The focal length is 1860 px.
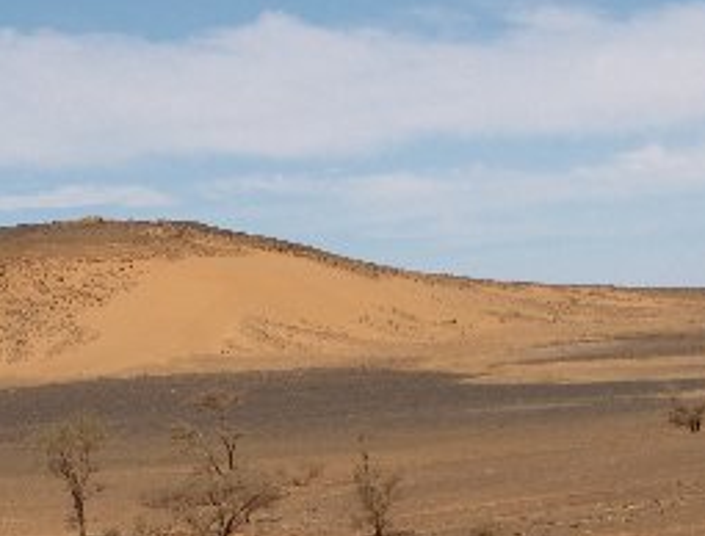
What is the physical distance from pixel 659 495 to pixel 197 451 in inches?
689

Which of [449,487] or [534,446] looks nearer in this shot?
[449,487]

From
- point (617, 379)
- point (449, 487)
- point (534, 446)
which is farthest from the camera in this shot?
point (617, 379)

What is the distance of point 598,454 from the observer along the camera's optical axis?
43.3 metres

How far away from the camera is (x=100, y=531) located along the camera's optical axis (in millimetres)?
36314

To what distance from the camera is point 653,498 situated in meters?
34.0

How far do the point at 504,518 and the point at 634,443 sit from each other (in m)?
12.1

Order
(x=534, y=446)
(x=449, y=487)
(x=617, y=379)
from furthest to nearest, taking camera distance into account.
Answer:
(x=617, y=379) → (x=534, y=446) → (x=449, y=487)

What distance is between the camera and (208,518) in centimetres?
3493

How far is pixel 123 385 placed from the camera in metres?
75.9

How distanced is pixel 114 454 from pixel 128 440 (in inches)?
139

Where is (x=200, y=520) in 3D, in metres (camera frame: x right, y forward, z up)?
(-2.84, 34.46, -4.73)

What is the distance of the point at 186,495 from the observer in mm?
35956

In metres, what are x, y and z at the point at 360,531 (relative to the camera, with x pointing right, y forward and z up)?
(0.15, 33.50, -4.79)

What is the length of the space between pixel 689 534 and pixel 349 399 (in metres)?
37.4

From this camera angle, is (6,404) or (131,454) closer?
(131,454)

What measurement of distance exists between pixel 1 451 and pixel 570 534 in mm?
28263

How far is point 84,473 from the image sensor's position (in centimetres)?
4040

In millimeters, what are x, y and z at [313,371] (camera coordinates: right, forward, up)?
(-1621, 77459, -4346)

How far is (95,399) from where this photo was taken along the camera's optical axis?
7016cm

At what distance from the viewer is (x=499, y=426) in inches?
2087

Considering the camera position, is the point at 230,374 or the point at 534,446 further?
the point at 230,374

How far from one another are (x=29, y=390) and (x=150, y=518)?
37451 millimetres
